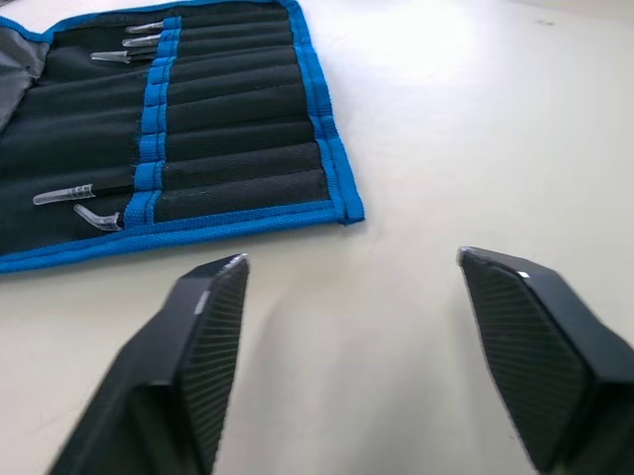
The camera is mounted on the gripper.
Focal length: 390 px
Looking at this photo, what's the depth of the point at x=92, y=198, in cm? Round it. The point at x=92, y=198 sits about 15cm away.
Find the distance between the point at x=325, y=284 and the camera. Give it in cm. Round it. 12cm from the camera.
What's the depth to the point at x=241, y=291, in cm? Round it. Its depth is about 10cm.
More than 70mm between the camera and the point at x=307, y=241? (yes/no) yes
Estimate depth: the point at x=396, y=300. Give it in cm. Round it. The point at x=396, y=300 sits about 12cm away.
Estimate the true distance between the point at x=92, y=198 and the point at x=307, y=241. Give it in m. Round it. Best guess: 0.08m.
